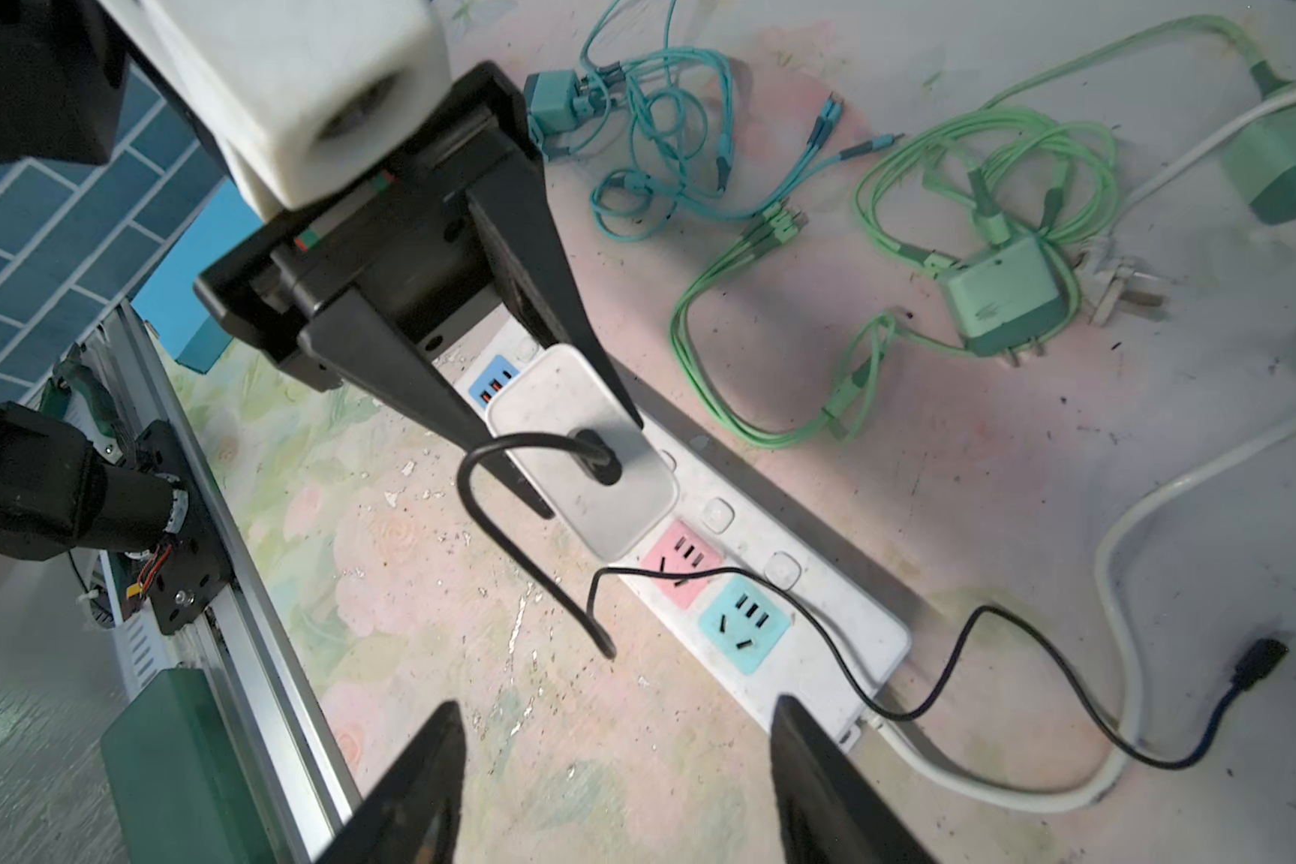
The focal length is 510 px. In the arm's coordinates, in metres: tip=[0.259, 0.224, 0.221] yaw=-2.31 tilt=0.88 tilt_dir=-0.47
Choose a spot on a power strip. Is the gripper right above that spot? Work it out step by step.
Power strip: at (810, 642)
Going straight down, the gripper lands at: (713, 675)
Error right in the image ≈ 0.048 m
Error up in the image ≈ 0.014 m
Image right, in the arm's axes = (cos(yaw), sin(yaw)) = (cos(-2.31), sin(-2.31)) = (-0.674, -0.739)
Image up, in the arm's axes = (-sin(yaw), cos(yaw)) = (0.739, -0.674)
Move = error right × image right + error up × image up = 0.048 × (-0.674, -0.739) + 0.014 × (0.739, -0.674) = (-0.022, -0.045) m
Goal = tip + move = (0.259, 0.224) + (-0.022, -0.045) = (0.237, 0.179) m
Length of the move = √((-0.022)² + (-0.045)²) = 0.050 m
Lined up (within 0.02 m)? 0.050 ≥ 0.02, so no
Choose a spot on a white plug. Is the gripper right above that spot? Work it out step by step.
White plug: at (623, 517)
Going straight down, the gripper lands at: (713, 675)
Error right in the image ≈ -0.004 m
Error up in the image ≈ 0.044 m
Image right, in the arm's axes = (cos(yaw), sin(yaw)) = (cos(-2.31), sin(-2.31)) = (-0.674, -0.739)
Image up, in the arm's axes = (-sin(yaw), cos(yaw)) = (0.739, -0.674)
Move = error right × image right + error up × image up = -0.004 × (-0.674, -0.739) + 0.044 × (0.739, -0.674) = (0.035, -0.027) m
Goal = tip + move = (0.259, 0.224) + (0.035, -0.027) = (0.294, 0.197) m
Length of the move = √(0.035² + (-0.027)²) = 0.044 m
Lined up (within 0.02 m)? 0.044 ≥ 0.02, so no
